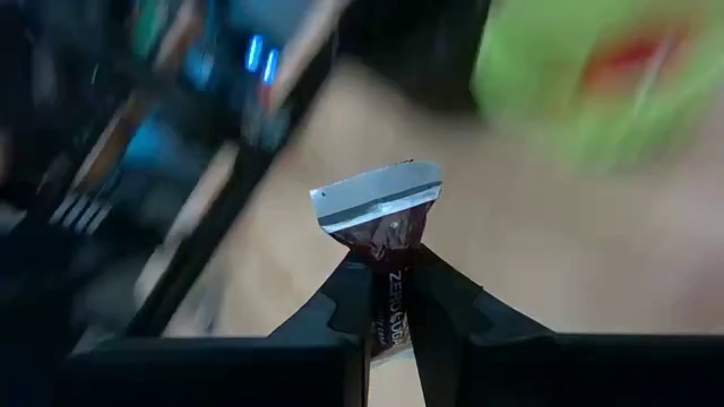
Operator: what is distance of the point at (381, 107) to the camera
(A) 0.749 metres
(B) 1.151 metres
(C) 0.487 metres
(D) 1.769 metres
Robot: (C) 0.487 metres
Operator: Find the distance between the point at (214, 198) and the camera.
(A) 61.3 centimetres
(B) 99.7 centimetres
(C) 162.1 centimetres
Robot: (A) 61.3 centimetres
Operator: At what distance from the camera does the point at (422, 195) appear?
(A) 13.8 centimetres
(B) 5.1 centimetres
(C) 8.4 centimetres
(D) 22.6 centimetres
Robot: (C) 8.4 centimetres
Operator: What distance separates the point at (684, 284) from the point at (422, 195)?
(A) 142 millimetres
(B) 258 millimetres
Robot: (B) 258 millimetres
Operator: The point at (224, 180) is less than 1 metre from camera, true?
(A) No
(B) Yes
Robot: (B) Yes
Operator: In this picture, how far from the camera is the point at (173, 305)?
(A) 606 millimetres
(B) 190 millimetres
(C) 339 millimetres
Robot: (A) 606 millimetres
